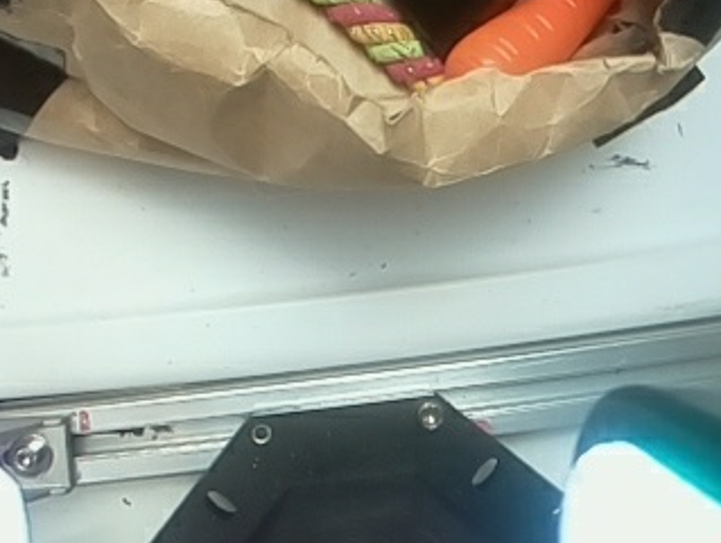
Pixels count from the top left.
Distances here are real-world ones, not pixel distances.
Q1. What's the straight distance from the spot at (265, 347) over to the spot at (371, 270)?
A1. Around 48 mm

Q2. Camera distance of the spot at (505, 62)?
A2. Around 251 mm

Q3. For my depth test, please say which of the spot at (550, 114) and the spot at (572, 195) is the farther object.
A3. The spot at (572, 195)

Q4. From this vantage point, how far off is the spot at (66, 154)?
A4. Around 268 mm

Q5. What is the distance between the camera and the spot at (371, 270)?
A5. Around 281 mm

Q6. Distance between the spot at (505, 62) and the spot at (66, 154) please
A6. Around 162 mm

